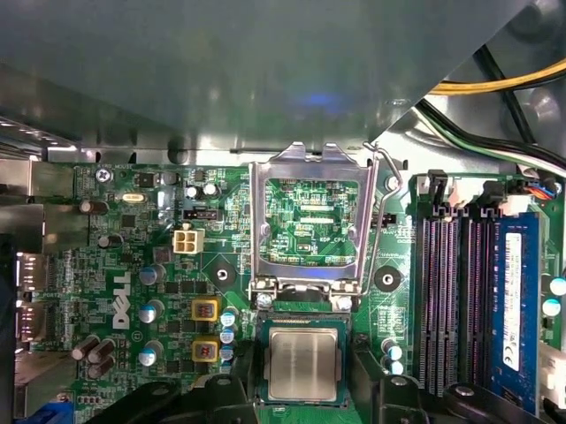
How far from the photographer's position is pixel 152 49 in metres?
0.068

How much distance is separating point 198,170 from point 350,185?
70mm

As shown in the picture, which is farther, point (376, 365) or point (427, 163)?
point (427, 163)

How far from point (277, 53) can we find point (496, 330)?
14.7 centimetres

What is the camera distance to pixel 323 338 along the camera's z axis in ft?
0.505

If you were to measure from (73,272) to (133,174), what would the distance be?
5.3cm

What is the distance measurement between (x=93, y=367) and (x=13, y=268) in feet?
0.212

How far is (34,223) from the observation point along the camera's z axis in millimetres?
131

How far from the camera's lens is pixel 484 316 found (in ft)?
0.500

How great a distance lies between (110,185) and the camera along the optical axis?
0.162 meters

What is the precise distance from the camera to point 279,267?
0.159 meters

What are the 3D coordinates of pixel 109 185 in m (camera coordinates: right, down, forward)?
(-0.080, -0.014, 0.162)

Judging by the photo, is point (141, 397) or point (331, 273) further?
point (331, 273)

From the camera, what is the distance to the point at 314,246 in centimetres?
16.0

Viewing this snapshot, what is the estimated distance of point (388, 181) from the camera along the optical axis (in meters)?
0.159

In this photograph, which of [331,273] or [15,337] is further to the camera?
[331,273]

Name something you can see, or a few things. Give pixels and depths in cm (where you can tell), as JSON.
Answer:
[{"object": "cpu", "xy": [304, 360], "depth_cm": 15.4}, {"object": "thin wire lever", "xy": [380, 217]}, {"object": "green circuit board", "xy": [133, 238], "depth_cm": 16.1}, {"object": "blue memory stick", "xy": [517, 300], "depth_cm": 13.6}]

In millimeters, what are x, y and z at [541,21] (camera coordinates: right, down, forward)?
(128, -96, 171)
